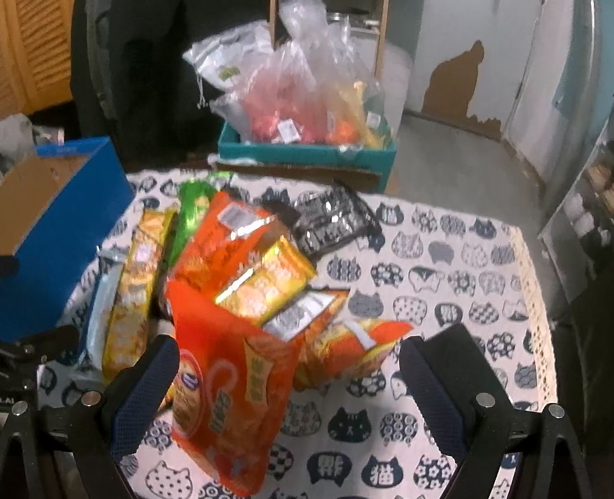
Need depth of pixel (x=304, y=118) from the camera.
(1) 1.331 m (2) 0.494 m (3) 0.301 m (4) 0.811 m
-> (2)
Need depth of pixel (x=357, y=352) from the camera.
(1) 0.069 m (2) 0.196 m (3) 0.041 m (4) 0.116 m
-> (2)
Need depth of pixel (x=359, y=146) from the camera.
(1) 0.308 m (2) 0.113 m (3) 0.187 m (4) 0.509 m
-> (4)
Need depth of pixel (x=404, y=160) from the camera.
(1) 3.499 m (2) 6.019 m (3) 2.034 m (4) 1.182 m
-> (4)
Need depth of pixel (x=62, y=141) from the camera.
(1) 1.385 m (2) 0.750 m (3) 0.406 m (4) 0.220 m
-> (2)
